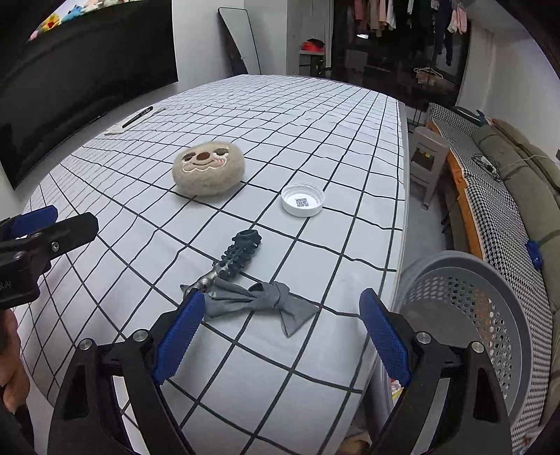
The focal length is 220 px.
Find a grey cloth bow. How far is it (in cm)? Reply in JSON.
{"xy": [226, 297], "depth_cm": 13.0}
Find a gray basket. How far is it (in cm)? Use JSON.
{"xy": [461, 297], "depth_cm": 22.3}
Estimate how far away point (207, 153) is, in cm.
18.9
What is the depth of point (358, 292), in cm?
14.1
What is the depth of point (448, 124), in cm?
165.8
